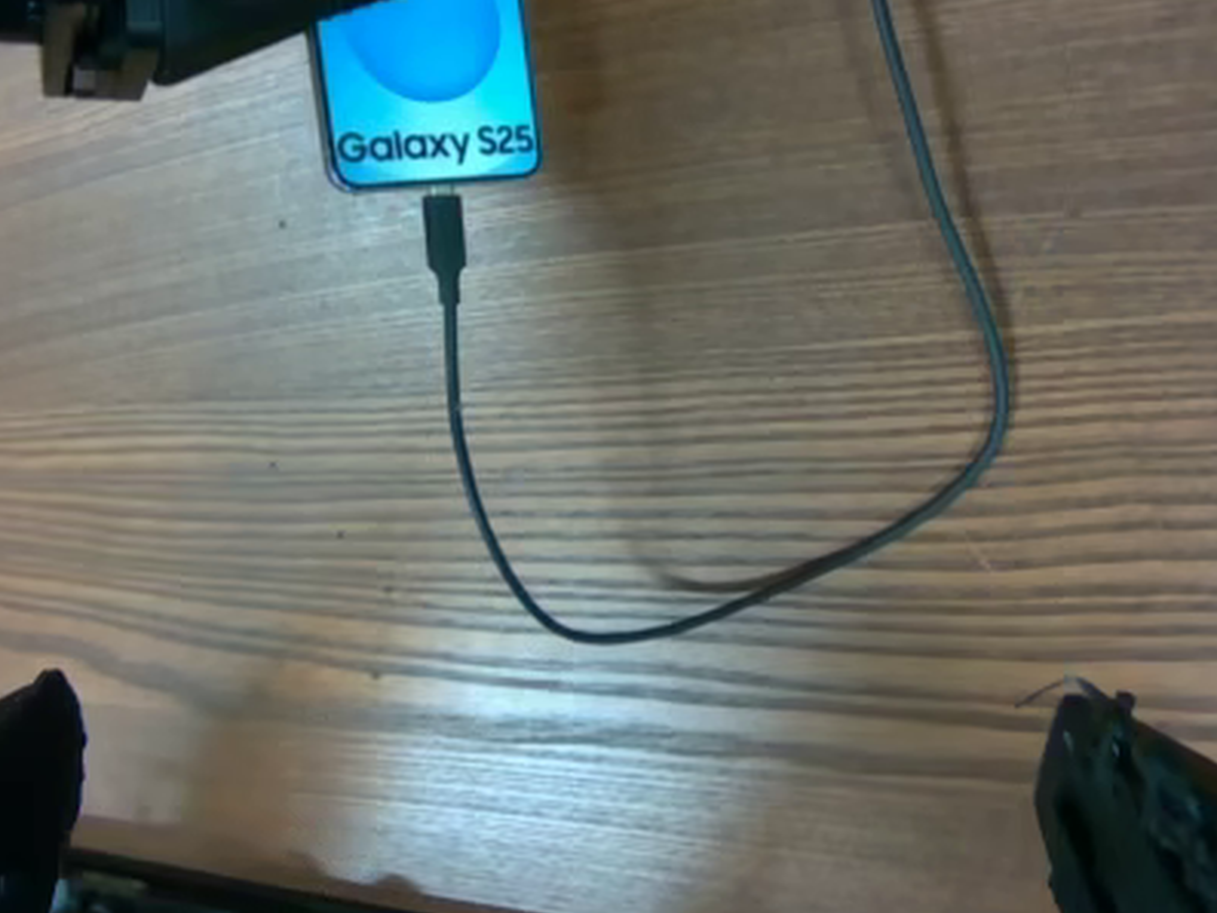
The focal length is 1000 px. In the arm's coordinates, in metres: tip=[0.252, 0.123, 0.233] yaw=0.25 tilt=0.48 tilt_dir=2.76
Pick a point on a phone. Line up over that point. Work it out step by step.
Phone: at (421, 59)
Spot straight below the gripper: (867, 380)
Gap right in the picture ~ -0.127 m
Gap up in the picture ~ 0.097 m
Picture right, in the arm's axes = (cos(yaw), sin(yaw)) = (cos(0.25), sin(0.25)) = (0.969, 0.247)
Picture up, in the arm's axes = (-sin(yaw), cos(yaw)) = (-0.247, 0.969)
Move = gap right * picture right + gap up * picture up = -0.127 * (0.969, 0.247) + 0.097 * (-0.247, 0.969) = (-0.147, 0.063) m
New position = tip + move = (0.252, 0.123) + (-0.147, 0.063) = (0.105, 0.186) m
Distance to move = sqrt((-0.147)**2 + 0.063**2) = 0.160 m
Lined up before the move (within 0.02 m)? 0.160 >= 0.02, so no
